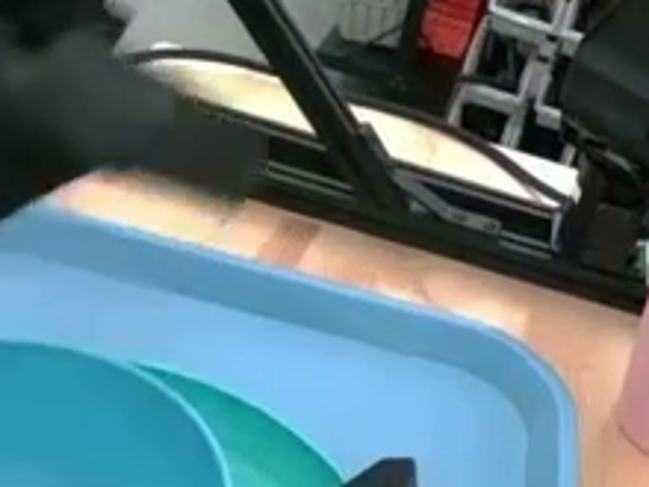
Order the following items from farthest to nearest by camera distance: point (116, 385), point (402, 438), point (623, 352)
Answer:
point (623, 352), point (402, 438), point (116, 385)

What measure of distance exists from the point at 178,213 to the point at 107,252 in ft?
0.254

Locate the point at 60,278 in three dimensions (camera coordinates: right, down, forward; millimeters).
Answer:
(-130, 20, 519)

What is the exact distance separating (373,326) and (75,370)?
19.5 cm

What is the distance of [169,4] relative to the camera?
2.999 metres

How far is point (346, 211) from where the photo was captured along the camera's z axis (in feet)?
1.992

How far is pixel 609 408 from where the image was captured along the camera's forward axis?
500 mm

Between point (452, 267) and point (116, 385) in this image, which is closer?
point (116, 385)

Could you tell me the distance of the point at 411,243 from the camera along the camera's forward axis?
60.3 centimetres

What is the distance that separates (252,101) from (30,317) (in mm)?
276

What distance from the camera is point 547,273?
58.9 cm

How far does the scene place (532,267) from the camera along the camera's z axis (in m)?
0.590

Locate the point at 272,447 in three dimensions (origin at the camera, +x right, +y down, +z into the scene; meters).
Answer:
(-0.020, 0.083, 0.393)

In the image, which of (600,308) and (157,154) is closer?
(157,154)

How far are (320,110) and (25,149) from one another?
1.085 feet

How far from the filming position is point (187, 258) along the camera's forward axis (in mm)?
519

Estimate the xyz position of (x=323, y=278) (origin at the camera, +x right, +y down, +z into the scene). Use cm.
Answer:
(0.1, 2.0, 52.0)

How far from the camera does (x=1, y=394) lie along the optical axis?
35.2 cm

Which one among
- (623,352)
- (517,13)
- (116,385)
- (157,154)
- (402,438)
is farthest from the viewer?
(517,13)

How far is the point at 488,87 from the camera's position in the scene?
2278mm

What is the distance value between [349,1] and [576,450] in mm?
2546

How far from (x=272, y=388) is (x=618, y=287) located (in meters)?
0.239

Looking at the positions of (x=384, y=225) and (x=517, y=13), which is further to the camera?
(x=517, y=13)
